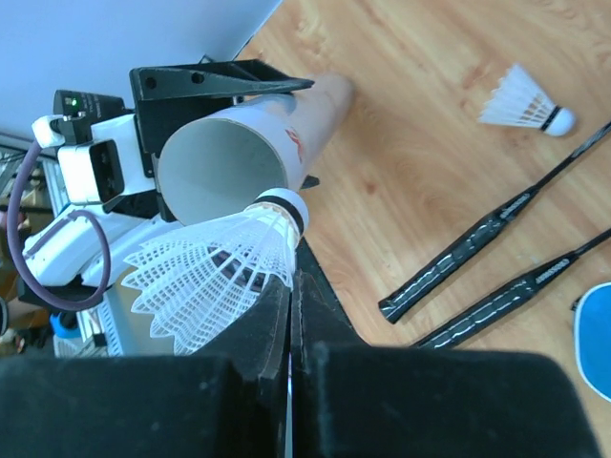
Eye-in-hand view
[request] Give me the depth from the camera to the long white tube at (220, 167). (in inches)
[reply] approximately 8.1in
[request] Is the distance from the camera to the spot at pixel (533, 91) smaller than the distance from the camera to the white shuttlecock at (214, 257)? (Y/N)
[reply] N
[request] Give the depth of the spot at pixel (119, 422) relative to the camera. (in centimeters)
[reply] approximately 3.0cm
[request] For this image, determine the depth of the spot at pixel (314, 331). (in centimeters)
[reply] approximately 8.5cm
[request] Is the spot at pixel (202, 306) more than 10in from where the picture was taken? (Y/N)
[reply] N
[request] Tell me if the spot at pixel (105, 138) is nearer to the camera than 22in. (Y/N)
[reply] Y
